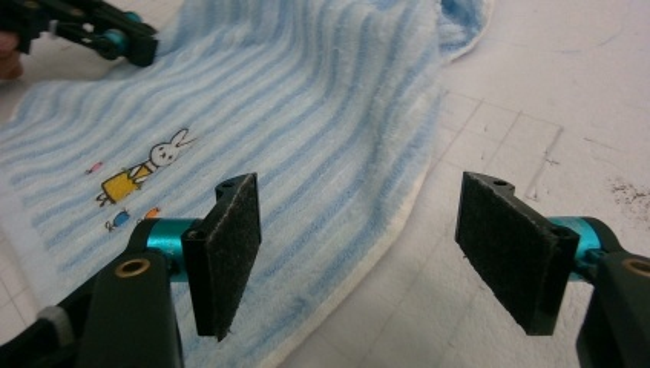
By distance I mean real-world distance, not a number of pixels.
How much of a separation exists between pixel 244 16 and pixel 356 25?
0.336ft

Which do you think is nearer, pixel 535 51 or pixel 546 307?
pixel 546 307

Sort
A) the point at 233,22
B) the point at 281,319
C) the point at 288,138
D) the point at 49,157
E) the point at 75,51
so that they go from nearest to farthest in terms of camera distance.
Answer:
the point at 281,319
the point at 288,138
the point at 49,157
the point at 233,22
the point at 75,51

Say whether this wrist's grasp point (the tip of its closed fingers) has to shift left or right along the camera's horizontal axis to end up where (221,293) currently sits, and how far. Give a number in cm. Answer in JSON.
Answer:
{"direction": "left", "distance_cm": 3.1}

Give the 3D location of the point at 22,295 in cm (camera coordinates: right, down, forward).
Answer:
(-13.2, 4.9, 14.5)

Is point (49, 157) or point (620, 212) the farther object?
point (49, 157)

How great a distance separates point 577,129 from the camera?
157 millimetres

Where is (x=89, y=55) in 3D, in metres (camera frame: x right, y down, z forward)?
(-0.196, -0.107, 0.276)

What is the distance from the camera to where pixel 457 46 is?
0.686ft

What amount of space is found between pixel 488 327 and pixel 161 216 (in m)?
0.15

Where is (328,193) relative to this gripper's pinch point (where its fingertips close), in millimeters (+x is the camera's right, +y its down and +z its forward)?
(-7, -2, 41)

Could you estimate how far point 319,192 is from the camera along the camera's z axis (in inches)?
6.08

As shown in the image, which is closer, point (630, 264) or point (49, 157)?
point (630, 264)

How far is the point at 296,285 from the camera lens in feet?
0.43

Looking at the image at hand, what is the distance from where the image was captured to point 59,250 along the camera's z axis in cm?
15.7

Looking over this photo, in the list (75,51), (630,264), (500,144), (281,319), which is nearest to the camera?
(630,264)

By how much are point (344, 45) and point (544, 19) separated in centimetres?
13.5

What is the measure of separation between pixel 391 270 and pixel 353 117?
0.288 feet

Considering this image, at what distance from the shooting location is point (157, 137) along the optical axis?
19.7 centimetres

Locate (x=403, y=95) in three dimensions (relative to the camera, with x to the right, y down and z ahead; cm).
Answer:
(4.2, -4.6, 17.6)

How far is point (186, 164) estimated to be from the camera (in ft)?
0.59

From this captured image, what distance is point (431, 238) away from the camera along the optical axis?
0.13 m

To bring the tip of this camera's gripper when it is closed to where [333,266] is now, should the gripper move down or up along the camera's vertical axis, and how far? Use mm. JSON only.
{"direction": "down", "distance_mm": 26}

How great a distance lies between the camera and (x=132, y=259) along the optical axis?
6.5 centimetres

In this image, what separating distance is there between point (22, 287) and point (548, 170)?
23.8cm

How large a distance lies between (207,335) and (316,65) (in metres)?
0.18

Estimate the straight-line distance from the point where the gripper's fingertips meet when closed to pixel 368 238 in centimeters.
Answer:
3.2
